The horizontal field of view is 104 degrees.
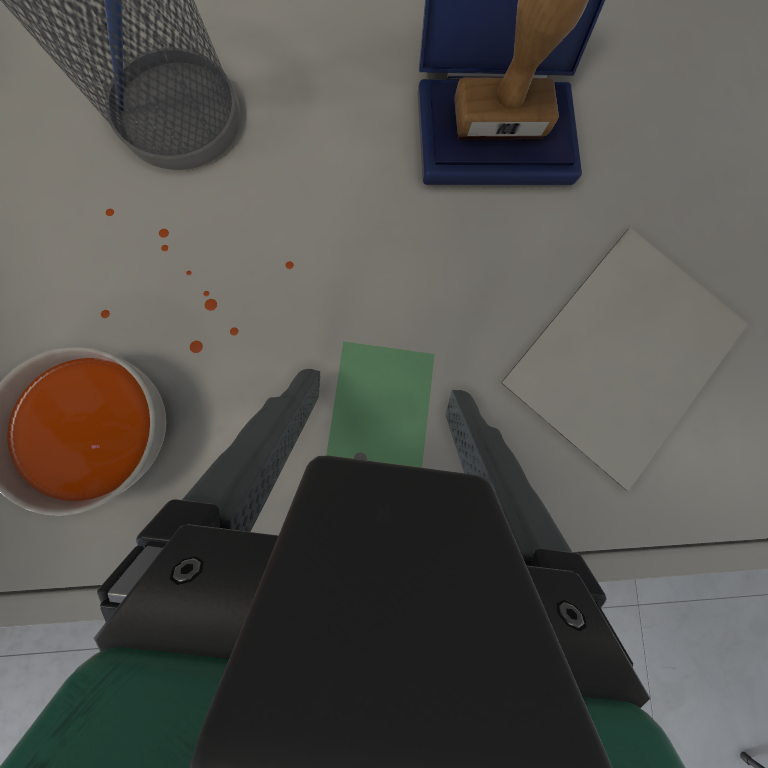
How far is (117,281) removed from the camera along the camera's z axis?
19.0 centimetres

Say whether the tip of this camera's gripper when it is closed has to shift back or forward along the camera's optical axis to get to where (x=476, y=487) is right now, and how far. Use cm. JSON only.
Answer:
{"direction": "back", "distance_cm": 12.1}

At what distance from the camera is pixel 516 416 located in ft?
0.633

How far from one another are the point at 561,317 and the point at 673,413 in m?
0.096

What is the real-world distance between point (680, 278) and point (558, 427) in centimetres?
14.0

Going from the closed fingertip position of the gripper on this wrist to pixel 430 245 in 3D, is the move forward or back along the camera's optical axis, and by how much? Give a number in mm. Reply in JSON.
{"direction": "forward", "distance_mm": 35}

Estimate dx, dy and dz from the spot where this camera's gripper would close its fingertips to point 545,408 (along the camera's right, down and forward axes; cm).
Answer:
(10.4, 1.1, 2.4)

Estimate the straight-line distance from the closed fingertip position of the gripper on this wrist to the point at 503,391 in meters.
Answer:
0.082

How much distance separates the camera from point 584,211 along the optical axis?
0.212 m

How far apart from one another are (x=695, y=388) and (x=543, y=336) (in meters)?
0.108

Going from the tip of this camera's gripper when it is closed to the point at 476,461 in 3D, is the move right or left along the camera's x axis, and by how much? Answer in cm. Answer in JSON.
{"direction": "right", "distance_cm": 3.5}

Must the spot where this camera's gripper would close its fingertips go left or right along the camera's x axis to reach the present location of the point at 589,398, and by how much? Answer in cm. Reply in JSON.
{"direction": "right", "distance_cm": 13.4}

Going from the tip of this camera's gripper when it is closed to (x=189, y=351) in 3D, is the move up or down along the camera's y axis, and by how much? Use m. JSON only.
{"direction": "up", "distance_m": 0.026}

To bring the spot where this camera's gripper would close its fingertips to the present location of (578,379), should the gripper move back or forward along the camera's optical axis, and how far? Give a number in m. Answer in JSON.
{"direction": "forward", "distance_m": 0.027}

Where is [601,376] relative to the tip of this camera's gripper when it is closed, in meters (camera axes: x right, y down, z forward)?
(0.144, -0.010, 0.028)

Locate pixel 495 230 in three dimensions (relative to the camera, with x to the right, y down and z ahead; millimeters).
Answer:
(78, -107, 207)

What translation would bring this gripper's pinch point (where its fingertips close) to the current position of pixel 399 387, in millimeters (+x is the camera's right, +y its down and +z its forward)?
(10, -3, 22)

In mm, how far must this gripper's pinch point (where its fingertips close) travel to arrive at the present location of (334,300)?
74

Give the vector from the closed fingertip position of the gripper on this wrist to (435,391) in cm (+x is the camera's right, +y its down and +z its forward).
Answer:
(3.3, 0.0, 2.4)

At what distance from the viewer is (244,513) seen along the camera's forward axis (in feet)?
0.262
